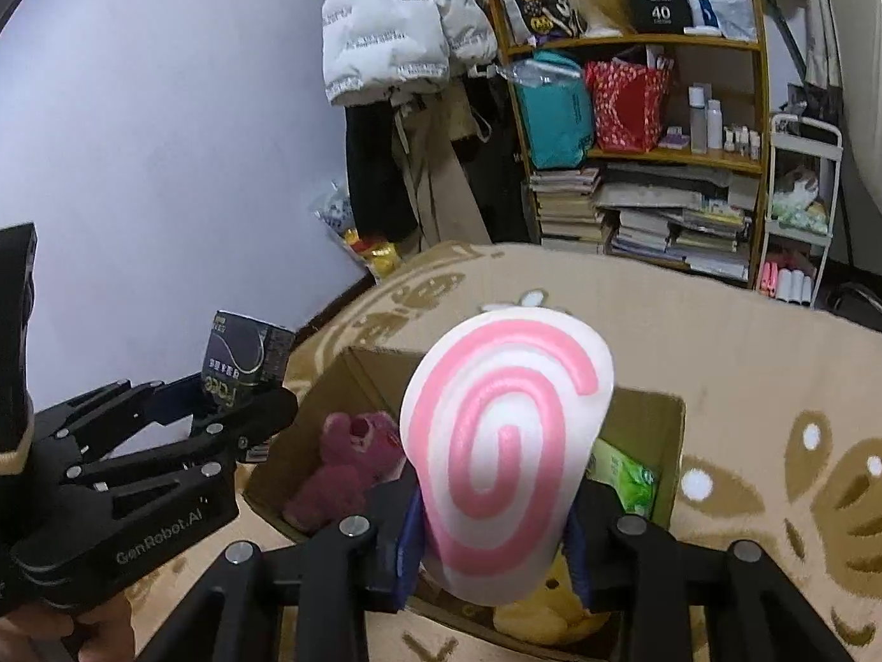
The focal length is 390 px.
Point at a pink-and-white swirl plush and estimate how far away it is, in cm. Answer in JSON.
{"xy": [506, 404], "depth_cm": 9.3}
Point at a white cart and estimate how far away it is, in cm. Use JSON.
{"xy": [782, 124], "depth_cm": 61.3}
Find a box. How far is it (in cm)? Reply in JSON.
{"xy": [644, 423], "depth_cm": 21.6}
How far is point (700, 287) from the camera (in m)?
0.436
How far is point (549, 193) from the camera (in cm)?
106.7
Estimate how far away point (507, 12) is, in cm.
73.9
